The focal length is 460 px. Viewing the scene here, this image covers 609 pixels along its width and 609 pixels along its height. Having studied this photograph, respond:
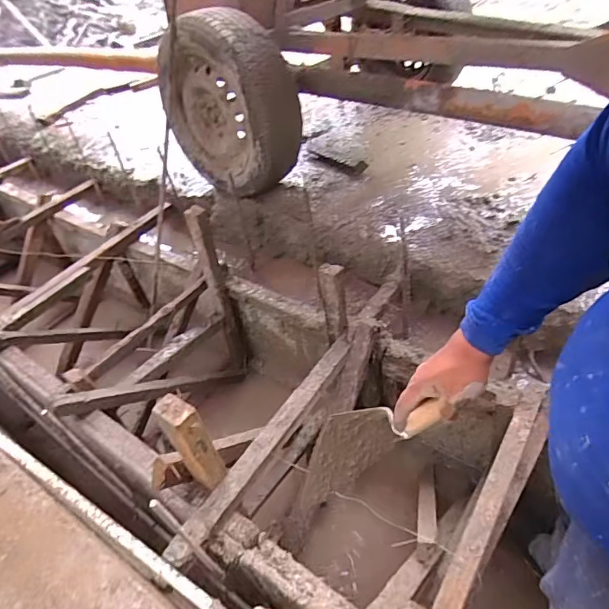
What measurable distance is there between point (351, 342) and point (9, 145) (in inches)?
84.73

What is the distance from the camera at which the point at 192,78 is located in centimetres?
144.2

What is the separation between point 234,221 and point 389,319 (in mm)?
685

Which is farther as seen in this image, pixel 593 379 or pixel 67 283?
pixel 67 283

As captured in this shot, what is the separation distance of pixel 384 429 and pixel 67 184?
213.5 centimetres

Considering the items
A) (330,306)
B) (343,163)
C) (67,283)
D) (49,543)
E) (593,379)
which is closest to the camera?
(593,379)

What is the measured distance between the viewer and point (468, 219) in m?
1.42

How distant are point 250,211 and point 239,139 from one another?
26.1 centimetres

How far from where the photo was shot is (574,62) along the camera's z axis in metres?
1.12

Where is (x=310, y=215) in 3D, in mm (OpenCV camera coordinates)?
(20, -295, 1529)

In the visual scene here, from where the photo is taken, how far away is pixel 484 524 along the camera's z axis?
2.732 ft

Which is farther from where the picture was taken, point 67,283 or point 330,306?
point 67,283

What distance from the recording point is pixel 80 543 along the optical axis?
80.9cm

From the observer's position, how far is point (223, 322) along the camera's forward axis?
5.073 feet

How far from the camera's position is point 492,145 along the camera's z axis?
1715 millimetres

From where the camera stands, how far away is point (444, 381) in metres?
0.55

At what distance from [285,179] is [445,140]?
2.123 ft

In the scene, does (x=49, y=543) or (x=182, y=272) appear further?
(x=182, y=272)

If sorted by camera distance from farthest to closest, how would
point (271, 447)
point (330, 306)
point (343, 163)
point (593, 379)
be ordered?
point (343, 163)
point (330, 306)
point (271, 447)
point (593, 379)

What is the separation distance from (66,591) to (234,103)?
1.28m

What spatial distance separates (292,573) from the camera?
864 mm

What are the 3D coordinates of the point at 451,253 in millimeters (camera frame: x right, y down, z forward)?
(421, -145, 1314)

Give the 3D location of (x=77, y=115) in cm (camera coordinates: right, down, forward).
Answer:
(-119.9, -99.6, 242.0)
